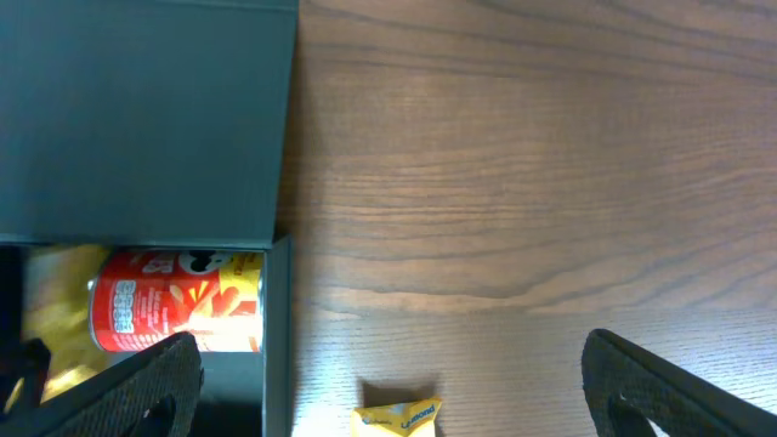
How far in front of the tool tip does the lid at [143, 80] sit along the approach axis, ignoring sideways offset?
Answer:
Looks like 196 mm.
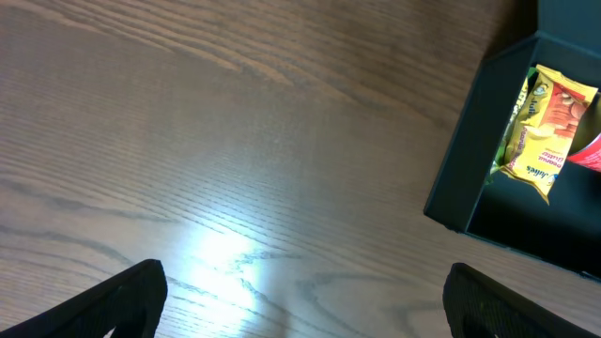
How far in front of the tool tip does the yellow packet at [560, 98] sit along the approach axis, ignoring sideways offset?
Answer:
Looks like 206 mm.
